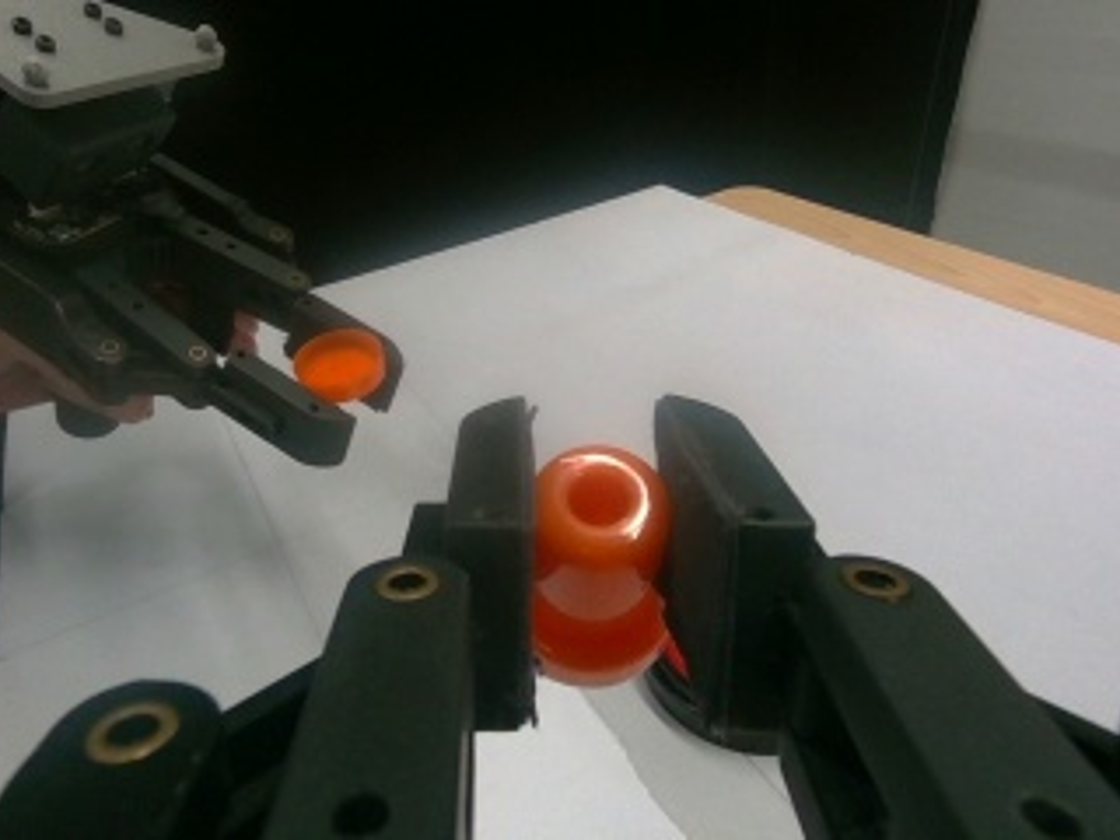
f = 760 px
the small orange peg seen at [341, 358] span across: 1.0 in
